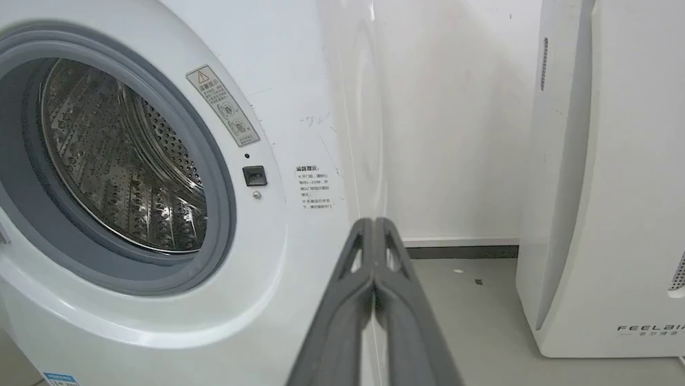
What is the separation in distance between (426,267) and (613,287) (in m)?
0.476

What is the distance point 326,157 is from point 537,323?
57.7 cm

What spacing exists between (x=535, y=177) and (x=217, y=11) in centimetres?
56.1

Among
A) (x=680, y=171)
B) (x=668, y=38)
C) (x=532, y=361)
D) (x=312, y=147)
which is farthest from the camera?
(x=532, y=361)

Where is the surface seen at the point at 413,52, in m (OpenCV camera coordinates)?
(0.154, -0.303, 0.736)

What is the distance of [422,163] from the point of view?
0.834 metres

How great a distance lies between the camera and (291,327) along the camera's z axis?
16.91 inches

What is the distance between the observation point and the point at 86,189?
65.9cm

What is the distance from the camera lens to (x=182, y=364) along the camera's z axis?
507 millimetres

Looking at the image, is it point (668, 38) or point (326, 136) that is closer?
point (326, 136)

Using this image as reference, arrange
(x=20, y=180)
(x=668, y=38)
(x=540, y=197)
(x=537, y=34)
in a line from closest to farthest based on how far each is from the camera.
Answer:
(x=668, y=38)
(x=20, y=180)
(x=540, y=197)
(x=537, y=34)

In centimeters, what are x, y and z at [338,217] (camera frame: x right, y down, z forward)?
(-0.4, 2.6, 34.7)

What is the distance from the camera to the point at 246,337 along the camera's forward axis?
1.484 ft

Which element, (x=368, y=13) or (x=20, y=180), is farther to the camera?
(x=368, y=13)

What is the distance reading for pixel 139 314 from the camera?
507 millimetres

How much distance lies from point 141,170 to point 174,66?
1.643 feet

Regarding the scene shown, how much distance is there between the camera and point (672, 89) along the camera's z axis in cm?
37.1

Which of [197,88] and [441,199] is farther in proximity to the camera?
[441,199]

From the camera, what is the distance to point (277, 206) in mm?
376

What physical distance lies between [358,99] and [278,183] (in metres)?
0.165

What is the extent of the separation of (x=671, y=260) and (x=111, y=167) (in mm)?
1004

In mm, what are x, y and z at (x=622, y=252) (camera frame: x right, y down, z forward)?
(421, 89, 469)

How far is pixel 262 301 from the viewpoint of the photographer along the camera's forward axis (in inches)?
16.91
